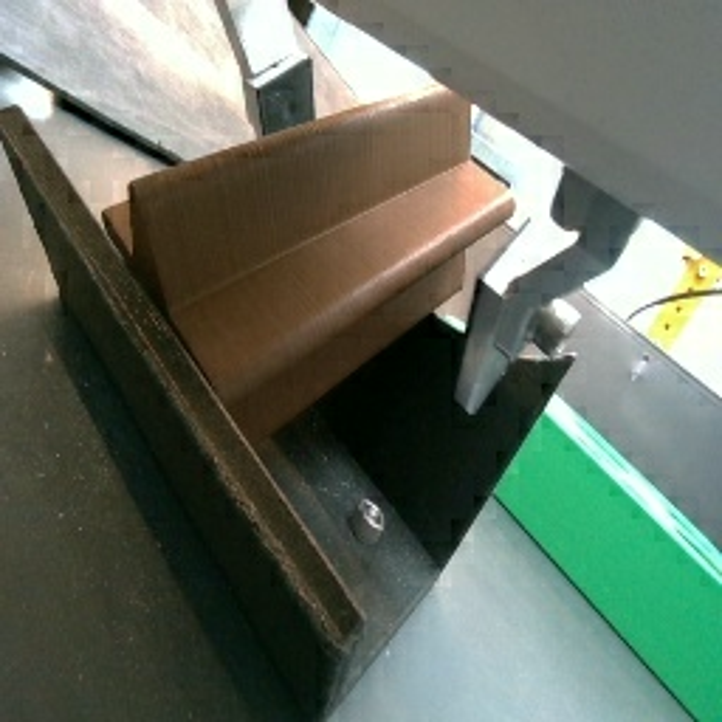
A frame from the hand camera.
**Question:** Next: the point at (x=593, y=449) or the point at (x=686, y=432), which is closer to the camera?
a) the point at (x=686, y=432)
b) the point at (x=593, y=449)
**Answer:** b) the point at (x=593, y=449)

**Question:** How far do you reckon the point at (x=77, y=54) is from the point at (x=461, y=139)?
a) 56.7 cm
b) 38.0 cm
c) 25.5 cm
**Answer:** c) 25.5 cm

**Question:** Which lies at a shorter distance from the camera: the point at (x=461, y=139) or the point at (x=215, y=590)?
a) the point at (x=461, y=139)
b) the point at (x=215, y=590)
**Answer:** b) the point at (x=215, y=590)

**Question:** the point at (x=379, y=514) vs the point at (x=698, y=407), which is further away
a) the point at (x=698, y=407)
b) the point at (x=379, y=514)
**Answer:** a) the point at (x=698, y=407)

